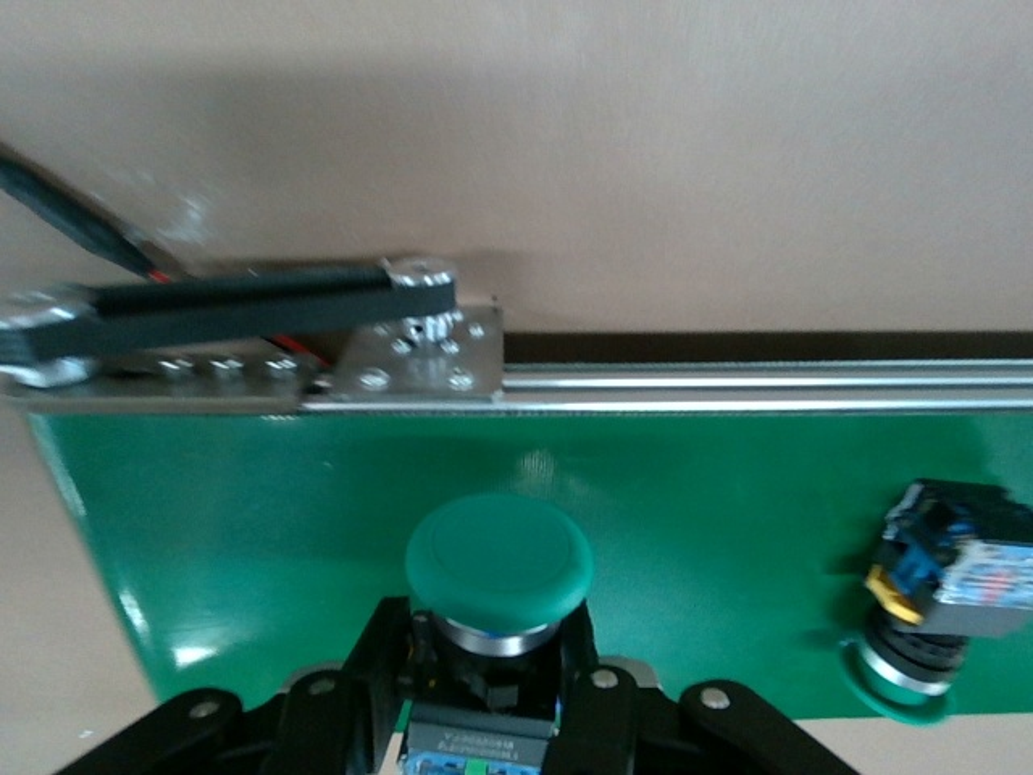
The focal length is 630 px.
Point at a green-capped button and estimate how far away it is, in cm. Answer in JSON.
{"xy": [501, 564], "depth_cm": 13.5}
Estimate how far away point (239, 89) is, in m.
0.19
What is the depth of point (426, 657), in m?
0.14
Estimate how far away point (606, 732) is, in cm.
9.6
